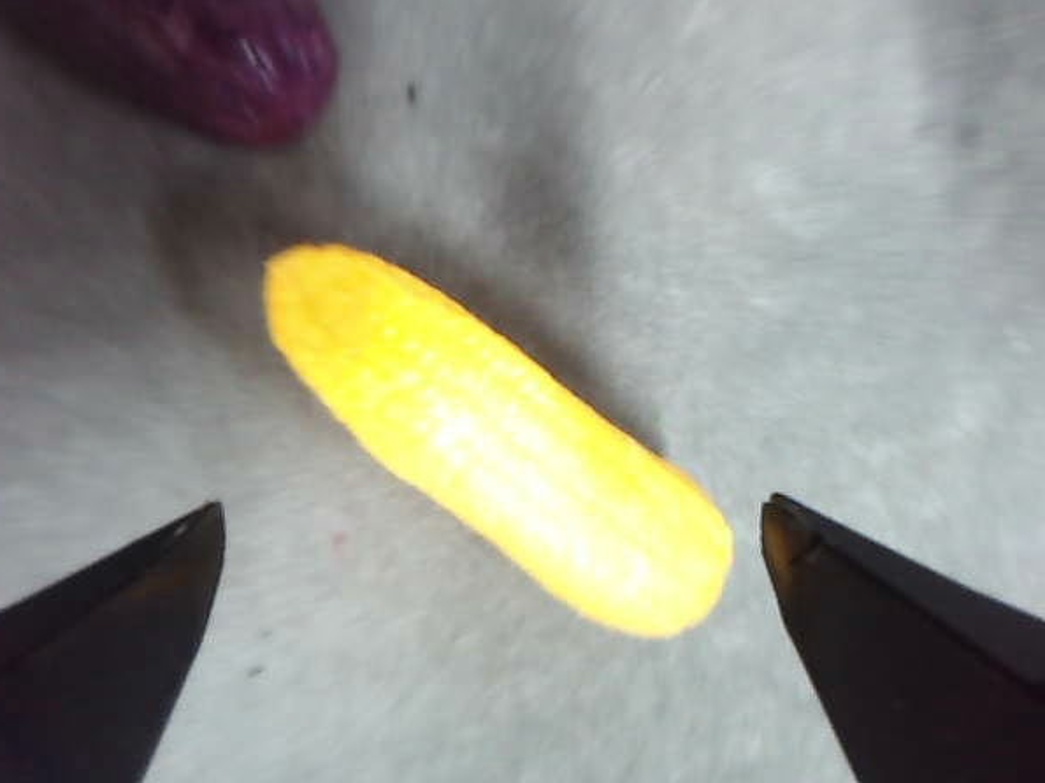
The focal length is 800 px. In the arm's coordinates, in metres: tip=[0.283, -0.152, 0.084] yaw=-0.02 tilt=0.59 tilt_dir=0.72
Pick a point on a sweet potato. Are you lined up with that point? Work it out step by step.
Sweet potato: pixel (187, 30)
Going straight down, the gripper lands at: (366, 480)
Offset right in the picture ≈ -0.046 m
Offset up in the picture ≈ 0.088 m
Picture right, in the arm's axes = (cos(yaw), sin(yaw)) = (cos(-0.02), sin(-0.02)) = (1.000, -0.020)
Picture up, in the arm's axes = (-sin(yaw), cos(yaw)) = (0.020, 1.000)
Move = offset right × picture right + offset up × picture up = -0.046 × (1.000, -0.020) + 0.088 × (0.020, 1.000) = (-0.044, 0.089) m
Target = tip + move = (0.283, -0.152) + (-0.044, 0.089) = (0.239, -0.063) m
Distance to move = √((-0.044)² + 0.089²) = 0.099 m
Lined up (within 0.02 m)? 0.099 ≥ 0.02, so no
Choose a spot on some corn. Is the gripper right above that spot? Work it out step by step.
Corn: pixel (492, 441)
Going straight down, the gripper lands at: (366, 480)
Offset right in the picture ≈ 0.014 m
Offset up in the picture ≈ 0.011 m
Picture right, in the arm's axes = (cos(yaw), sin(yaw)) = (cos(-0.02), sin(-0.02)) = (1.000, -0.020)
Picture up, in the arm's axes = (-sin(yaw), cos(yaw)) = (0.020, 1.000)
Move = offset right × picture right + offset up × picture up = 0.014 × (1.000, -0.020) + 0.011 × (0.020, 1.000) = (0.014, 0.011) m
Target = tip + move = (0.283, -0.152) + (0.014, 0.011) = (0.297, -0.141) m
Distance to move = √(0.014² + 0.011²) = 0.018 m
Lined up (within 0.02 m)? 0.018 < 0.02, so yes
